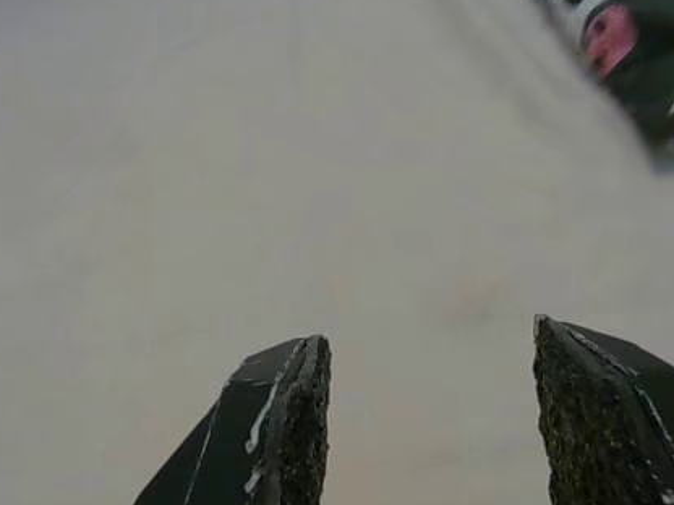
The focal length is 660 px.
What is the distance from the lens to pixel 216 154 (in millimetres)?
373

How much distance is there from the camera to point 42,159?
0.401 metres

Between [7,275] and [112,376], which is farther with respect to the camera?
[7,275]

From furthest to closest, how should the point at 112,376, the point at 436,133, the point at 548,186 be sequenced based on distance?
the point at 436,133 > the point at 548,186 > the point at 112,376

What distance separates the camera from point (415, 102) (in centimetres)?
38.1

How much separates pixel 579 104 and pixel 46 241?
282mm

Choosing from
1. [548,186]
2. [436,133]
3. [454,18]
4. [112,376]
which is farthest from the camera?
[454,18]

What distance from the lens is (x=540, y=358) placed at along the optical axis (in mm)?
109

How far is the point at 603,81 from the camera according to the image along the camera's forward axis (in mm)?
361

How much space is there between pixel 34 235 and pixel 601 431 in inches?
12.68

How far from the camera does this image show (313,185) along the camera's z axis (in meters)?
0.334

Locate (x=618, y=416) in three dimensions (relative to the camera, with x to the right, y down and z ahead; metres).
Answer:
(0.032, 0.018, 0.071)

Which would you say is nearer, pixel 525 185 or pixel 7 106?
pixel 525 185

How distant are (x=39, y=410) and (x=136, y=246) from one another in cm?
9.4

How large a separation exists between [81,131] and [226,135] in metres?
0.099

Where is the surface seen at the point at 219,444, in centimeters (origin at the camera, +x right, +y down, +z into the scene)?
(-1.3, 2.1, 7.3)

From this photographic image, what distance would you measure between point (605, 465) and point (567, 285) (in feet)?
0.617

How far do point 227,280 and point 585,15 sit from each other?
257 mm

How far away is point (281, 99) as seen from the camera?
1.355ft

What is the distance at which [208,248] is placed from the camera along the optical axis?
307 mm

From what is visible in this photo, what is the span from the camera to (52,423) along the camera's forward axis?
0.793ft

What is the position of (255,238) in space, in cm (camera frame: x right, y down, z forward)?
(-3.7, -0.6, 30.7)

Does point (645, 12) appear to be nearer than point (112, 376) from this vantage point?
No
